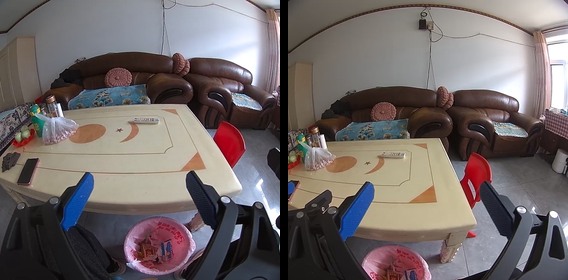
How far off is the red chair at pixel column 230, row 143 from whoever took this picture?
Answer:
61.4 centimetres
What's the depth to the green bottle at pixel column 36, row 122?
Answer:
60.2 centimetres
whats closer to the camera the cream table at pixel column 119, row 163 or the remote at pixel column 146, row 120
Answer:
The cream table
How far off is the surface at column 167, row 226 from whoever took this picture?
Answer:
48.4 centimetres
